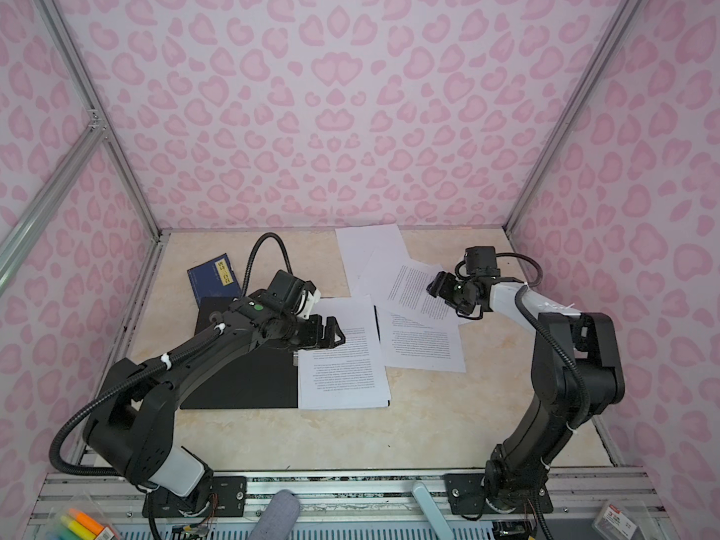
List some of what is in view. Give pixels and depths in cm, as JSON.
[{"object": "grey foam roller handle", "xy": [280, 517], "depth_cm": 69.8}]
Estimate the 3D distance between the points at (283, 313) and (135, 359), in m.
0.493
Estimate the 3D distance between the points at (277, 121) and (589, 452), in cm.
106.3
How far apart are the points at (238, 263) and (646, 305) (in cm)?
100.6
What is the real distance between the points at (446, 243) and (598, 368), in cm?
72.2
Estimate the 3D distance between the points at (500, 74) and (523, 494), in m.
0.907
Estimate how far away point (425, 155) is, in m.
1.062
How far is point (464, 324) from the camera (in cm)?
99.1
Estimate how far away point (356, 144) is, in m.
1.040
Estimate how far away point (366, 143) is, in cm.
103.3
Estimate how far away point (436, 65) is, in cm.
88.0
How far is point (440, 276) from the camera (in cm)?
92.1
